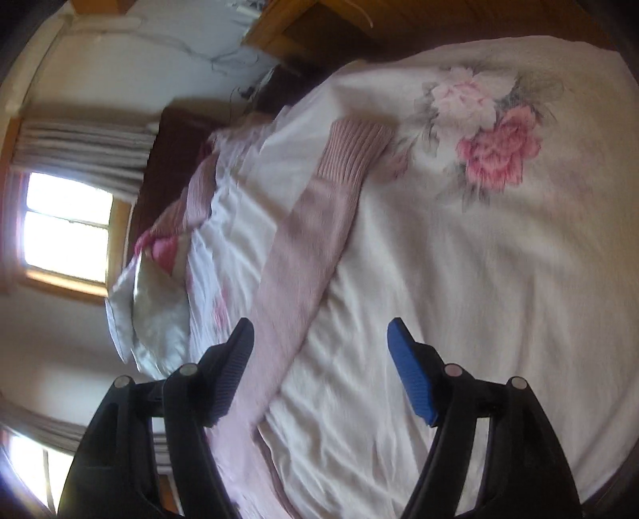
What depth would a depth sensor at the camera report for the ribbed cuff seen at (352, 148)? I need it in centimeters. Tell me briefly. -> 25.9 cm or so.
Pixel (165, 264) and the white floral bedcover seen at (499, 280): which one is nearer to the camera? Answer in a sentence. -> The closer one is the white floral bedcover seen at (499, 280).
How far back from the lens is pixel (472, 285)? I need it in centimeters. Tell me briefly. -> Somewhere near 14.4 cm.
Who is nearer to the camera, pixel (163, 92) or pixel (157, 254)? Tell me briefly. -> Pixel (157, 254).
Is the distance from the camera to pixel (386, 257) smaller than the distance from the camera to pixel (465, 300)? Return a boolean. -> False
What distance is pixel (358, 290) from the camera at? I need it in centimeters. Tell me briefly. -> Around 24.0 cm.
Let me check the distance from the ribbed cuff seen at (352, 148) to the white floral bedcover seen at (499, 280). I need it in centimeters. Tell me briefly. -> Approximately 20.9 cm.
